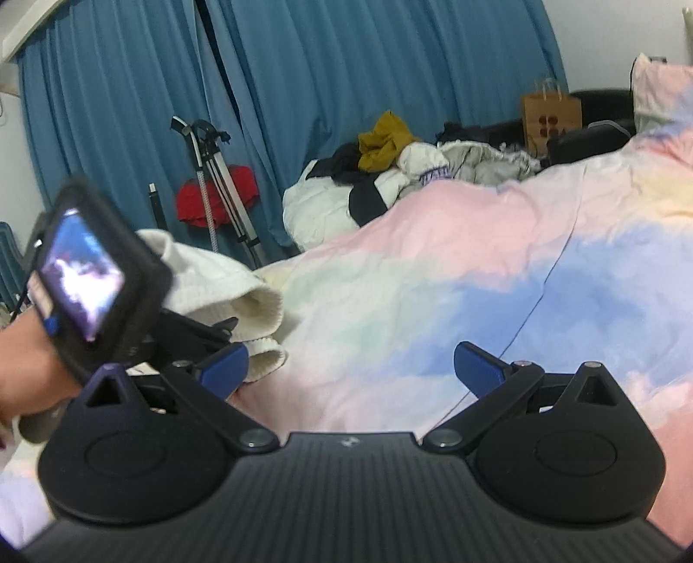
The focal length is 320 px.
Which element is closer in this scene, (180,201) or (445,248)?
(445,248)

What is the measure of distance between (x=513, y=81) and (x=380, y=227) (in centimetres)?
151.6

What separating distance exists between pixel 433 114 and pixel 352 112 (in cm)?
40.6

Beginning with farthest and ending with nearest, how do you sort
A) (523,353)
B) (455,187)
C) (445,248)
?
(455,187)
(445,248)
(523,353)

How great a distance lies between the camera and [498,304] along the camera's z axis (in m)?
0.299

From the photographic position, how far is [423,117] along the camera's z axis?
144.2 centimetres

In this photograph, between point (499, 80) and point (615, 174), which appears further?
point (499, 80)

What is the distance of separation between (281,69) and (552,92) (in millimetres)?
1299

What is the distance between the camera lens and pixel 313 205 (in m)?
1.116

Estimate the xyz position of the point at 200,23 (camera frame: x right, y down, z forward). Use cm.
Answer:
(-79.0, -126.8, 114.2)

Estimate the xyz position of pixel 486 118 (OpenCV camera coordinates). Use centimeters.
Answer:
(68.9, -78.9, 144.9)

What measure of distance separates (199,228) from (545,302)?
5.219ft

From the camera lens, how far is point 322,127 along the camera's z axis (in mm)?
1425

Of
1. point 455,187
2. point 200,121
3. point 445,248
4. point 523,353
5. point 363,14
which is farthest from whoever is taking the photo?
point 363,14

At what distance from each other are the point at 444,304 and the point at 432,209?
0.671 feet

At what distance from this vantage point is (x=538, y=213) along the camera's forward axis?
40.9 centimetres

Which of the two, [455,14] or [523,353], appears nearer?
[523,353]

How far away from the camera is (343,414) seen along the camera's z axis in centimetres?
24.8

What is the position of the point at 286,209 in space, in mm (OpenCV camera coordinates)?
(-258, -233, 1205)

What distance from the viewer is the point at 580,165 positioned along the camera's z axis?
19.70 inches

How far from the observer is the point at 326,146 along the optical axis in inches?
57.64

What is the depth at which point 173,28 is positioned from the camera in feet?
3.644

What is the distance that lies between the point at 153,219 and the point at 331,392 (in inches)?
65.35
